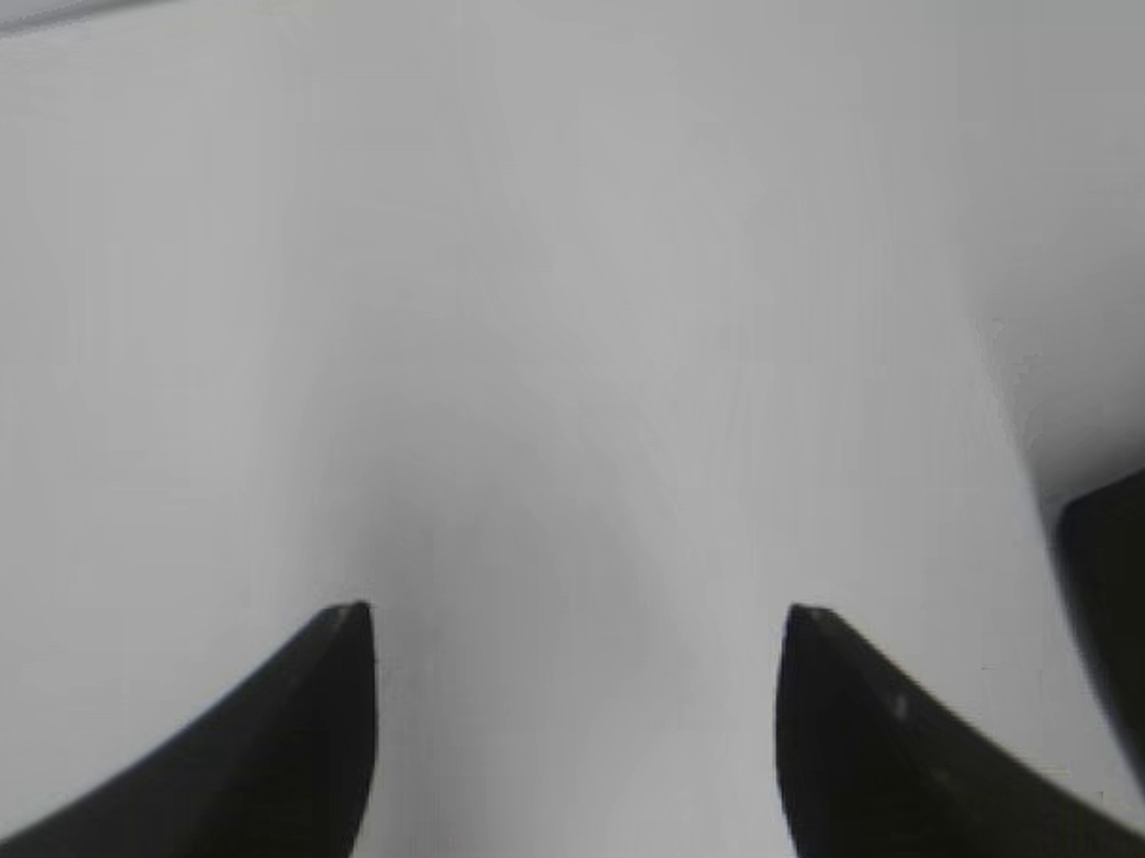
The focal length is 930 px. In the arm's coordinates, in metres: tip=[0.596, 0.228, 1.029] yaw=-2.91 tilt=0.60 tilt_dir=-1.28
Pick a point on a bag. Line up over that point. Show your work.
Bag: at (1111, 573)
Spot straight below the gripper: (592, 668)
Error right in the picture ≈ 0.161 m
Error up in the picture ≈ 0.031 m
Picture right, in the arm's axes = (cos(yaw), sin(yaw)) = (cos(-2.91), sin(-2.91)) = (-0.973, -0.230)
Picture up, in the arm's axes = (-sin(yaw), cos(yaw)) = (0.230, -0.973)
Move = error right × picture right + error up × picture up = 0.161 × (-0.973, -0.230) + 0.031 × (0.230, -0.973) = (-0.150, -0.067) m
Target = tip + move = (0.596, 0.228) + (-0.150, -0.067) = (0.446, 0.161) m
Length of the move = √((-0.150)² + (-0.067)²) = 0.164 m
Already lined up (within 0.02 m)? 0.164 ≥ 0.02, so no
